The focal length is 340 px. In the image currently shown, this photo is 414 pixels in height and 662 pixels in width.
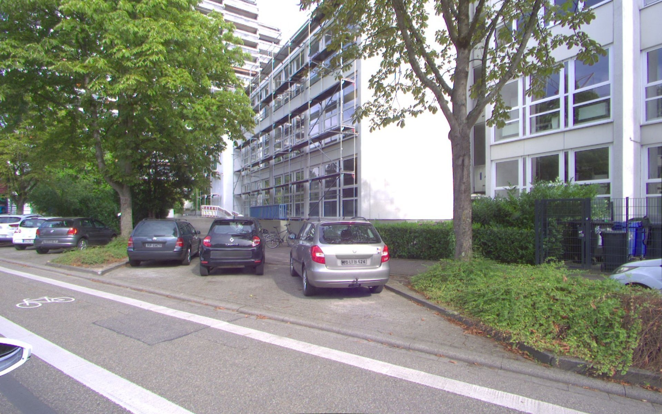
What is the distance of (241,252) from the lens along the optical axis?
8.81m

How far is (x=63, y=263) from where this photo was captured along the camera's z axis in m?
9.95

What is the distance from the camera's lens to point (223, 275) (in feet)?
29.9

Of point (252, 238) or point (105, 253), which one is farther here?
point (105, 253)

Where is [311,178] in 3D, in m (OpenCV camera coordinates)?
(-1.05, -1.75, 17.75)

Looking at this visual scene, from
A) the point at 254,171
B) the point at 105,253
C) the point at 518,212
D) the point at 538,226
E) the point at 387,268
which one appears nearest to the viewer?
the point at 387,268

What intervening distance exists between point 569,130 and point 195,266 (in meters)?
15.6

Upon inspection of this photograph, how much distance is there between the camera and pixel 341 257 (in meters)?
6.07

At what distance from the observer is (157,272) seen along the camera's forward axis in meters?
9.43

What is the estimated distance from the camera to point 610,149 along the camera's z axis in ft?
48.2

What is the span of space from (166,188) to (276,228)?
689 cm

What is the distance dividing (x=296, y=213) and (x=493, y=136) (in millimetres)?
12008

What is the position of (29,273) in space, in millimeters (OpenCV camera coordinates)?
(-8253, 1571, 9237)

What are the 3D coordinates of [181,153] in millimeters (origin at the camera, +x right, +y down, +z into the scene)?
(-8112, -3090, 18303)

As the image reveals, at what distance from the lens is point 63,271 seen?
9545mm

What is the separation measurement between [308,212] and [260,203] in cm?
755

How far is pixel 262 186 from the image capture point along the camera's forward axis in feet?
87.6

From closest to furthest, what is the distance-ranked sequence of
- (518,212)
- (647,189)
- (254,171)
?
(518,212) → (647,189) → (254,171)

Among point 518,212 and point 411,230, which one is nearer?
point 518,212

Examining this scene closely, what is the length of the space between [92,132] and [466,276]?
1710 centimetres

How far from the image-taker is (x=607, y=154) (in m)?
15.8

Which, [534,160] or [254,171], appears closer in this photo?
[534,160]

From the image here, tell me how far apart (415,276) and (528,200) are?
532 cm
